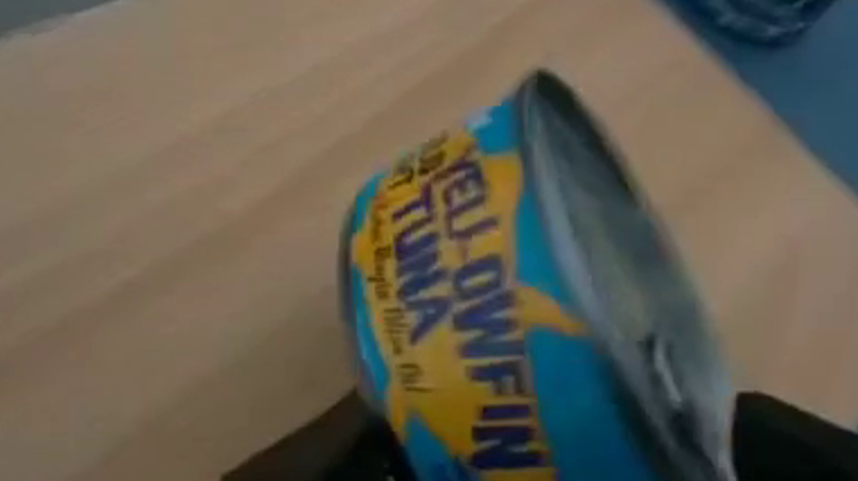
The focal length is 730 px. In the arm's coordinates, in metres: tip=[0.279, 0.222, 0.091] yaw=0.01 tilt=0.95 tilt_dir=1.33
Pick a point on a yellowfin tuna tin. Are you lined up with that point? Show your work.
Yellowfin tuna tin: pixel (536, 351)
Where the gripper would land, going straight down: (573, 430)
Offset right in the image ≈ -0.016 m
Offset up in the image ≈ -0.004 m
Image right, in the arm's axes = (cos(yaw), sin(yaw)) = (cos(0.01), sin(0.01)) = (1.000, 0.010)
Image up, in the arm's axes = (-sin(yaw), cos(yaw)) = (-0.010, 1.000)
Move = offset right × image right + offset up × image up = -0.016 × (1.000, 0.010) + (-0.004) × (-0.010, 1.000) = (-0.016, -0.004) m
Goal = tip + move = (0.279, 0.222) + (-0.016, -0.004) = (0.263, 0.218) m
Distance to move = √((-0.016)² + (-0.004)²) = 0.016 m
Lined up (within 0.02 m)? 0.016 < 0.02, so yes
